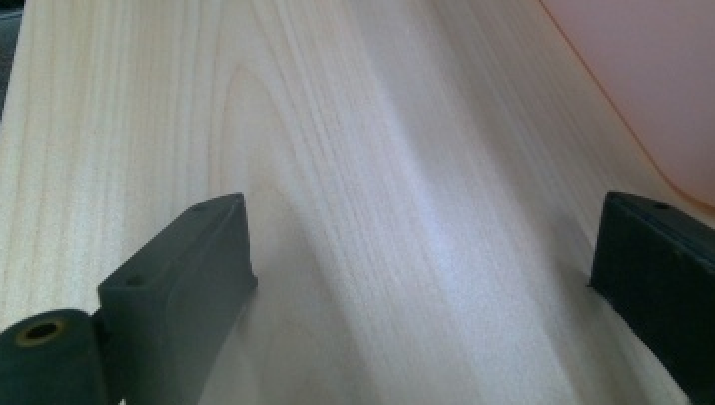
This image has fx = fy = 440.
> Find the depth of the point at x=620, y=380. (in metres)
0.089
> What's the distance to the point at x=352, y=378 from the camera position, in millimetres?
95
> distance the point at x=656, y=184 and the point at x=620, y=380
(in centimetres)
5.3
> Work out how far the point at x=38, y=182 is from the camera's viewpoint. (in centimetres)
12.3
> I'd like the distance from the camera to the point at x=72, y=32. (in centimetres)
14.9
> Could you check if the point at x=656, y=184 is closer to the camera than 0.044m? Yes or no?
no
